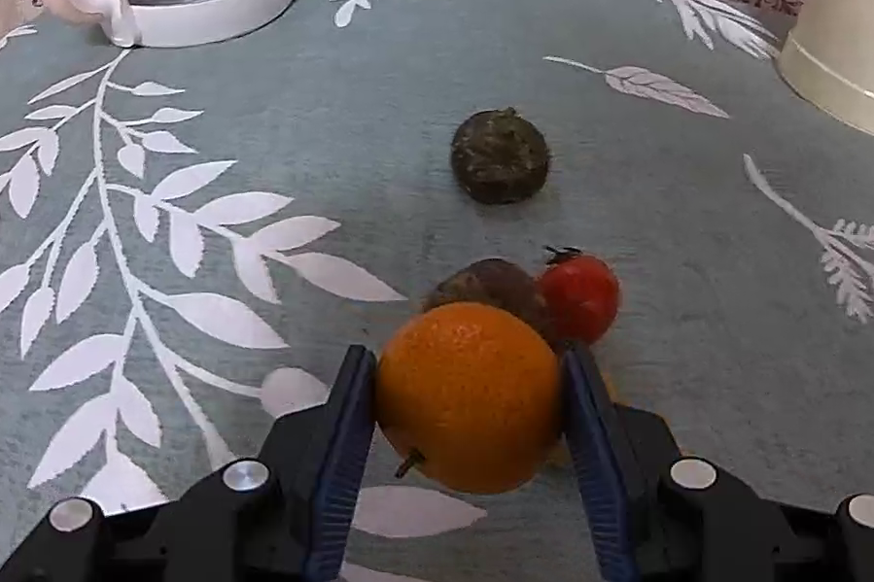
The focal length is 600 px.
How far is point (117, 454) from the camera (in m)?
0.139
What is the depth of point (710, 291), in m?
0.216
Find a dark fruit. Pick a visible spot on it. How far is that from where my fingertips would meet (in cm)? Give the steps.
Where the fingertips would meet: pixel (463, 369), depth ≈ 13.1 cm
Dark fruit: pixel (500, 158), depth ≈ 23.6 cm
Ahead = object depth - fingertip depth = 23.6 - 13.1 = 10.5 cm
Right of the fingertips ≈ 1.4 cm
Down from the fingertips ≈ -5.6 cm
Distance = √(ahead² + right² + down²) = √(10.5² + 1.4² + (-5.6)²) = 12.0 cm
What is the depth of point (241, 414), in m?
0.157
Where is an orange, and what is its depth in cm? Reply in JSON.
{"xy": [468, 391], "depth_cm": 10.5}
